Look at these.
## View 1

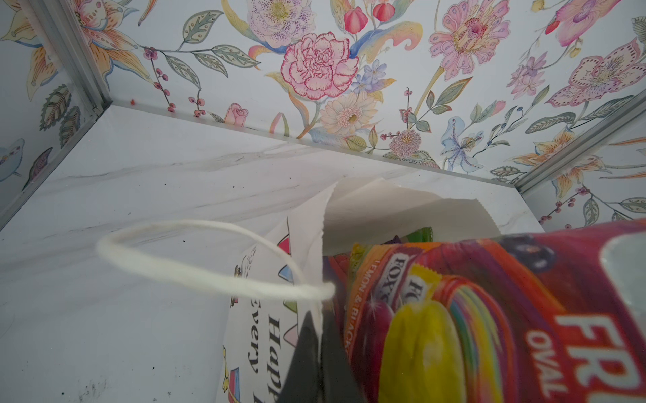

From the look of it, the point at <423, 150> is 663 mm from the camera.
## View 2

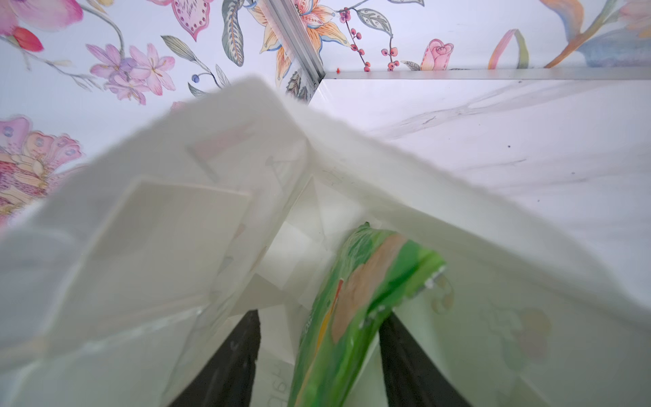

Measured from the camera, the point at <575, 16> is 286 mm away.
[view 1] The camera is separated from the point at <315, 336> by 80 mm.
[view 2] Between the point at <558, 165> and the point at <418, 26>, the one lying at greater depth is the point at <418, 26>.
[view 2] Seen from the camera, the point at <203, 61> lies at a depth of 389 mm.
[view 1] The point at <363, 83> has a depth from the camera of 512 mm.
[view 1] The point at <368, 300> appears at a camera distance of 114 mm.
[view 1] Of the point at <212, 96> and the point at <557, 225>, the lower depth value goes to the point at <212, 96>.
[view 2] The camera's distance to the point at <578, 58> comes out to 317 mm.
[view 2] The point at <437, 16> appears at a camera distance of 357 mm.
